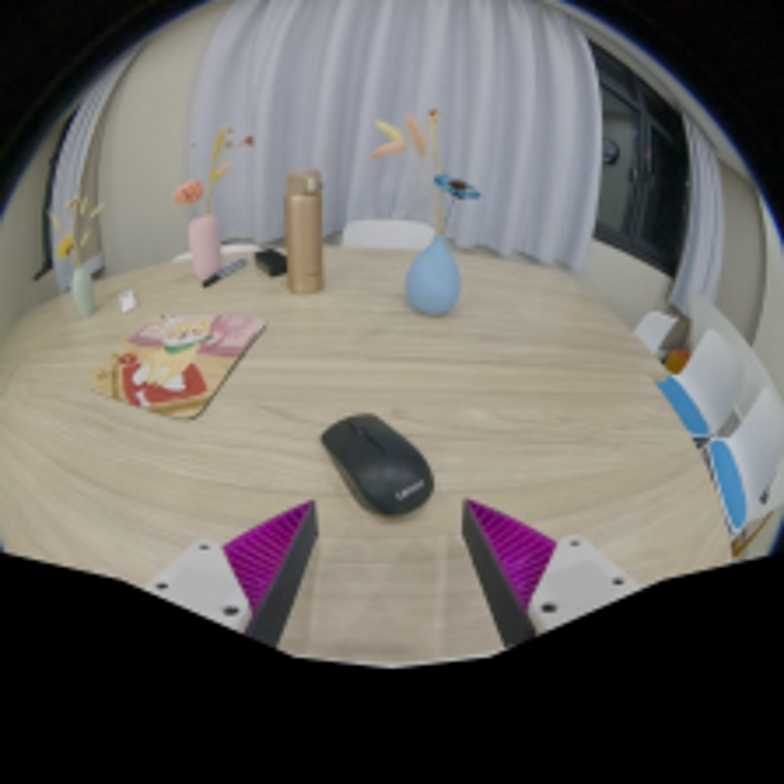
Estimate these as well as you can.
In a depth map from this camera where larger values mean farther, would the blue vase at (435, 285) have a smaller value than the black computer mouse?
Answer: no
In a depth map where nearer surfaces are rendered brighter, which of the blue vase or the black computer mouse would appear brighter?
Answer: the black computer mouse
